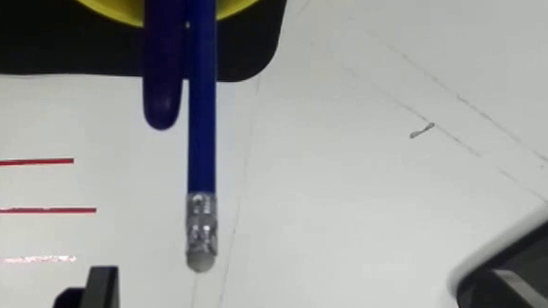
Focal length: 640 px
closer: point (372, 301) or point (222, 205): point (222, 205)
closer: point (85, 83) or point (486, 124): point (85, 83)
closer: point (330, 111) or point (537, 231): point (330, 111)
